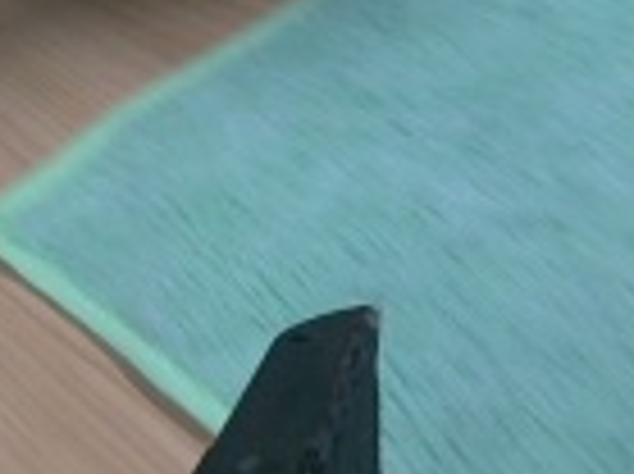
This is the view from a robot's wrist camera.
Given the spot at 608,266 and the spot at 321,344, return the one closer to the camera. The spot at 321,344 is nearer the lens.
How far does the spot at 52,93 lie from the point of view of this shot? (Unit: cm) Somewhere near 25.9 cm.
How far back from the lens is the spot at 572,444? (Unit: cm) Maybe 16.0 cm.
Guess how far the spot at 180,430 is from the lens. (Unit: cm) About 17.9 cm.
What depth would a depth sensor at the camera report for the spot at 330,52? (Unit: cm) 25.1 cm or so.
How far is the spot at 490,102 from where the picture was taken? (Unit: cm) I'd say 22.6 cm.
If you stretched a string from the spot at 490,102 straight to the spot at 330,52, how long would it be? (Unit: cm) Somewhere around 4.6 cm.
